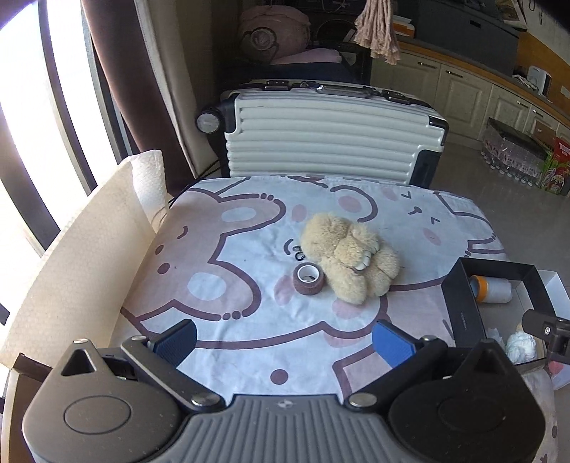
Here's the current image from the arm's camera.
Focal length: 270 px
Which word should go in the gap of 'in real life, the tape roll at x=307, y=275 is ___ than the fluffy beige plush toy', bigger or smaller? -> smaller
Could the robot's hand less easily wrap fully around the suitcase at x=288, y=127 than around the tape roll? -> yes
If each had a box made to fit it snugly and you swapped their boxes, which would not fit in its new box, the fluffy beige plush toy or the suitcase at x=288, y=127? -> the suitcase
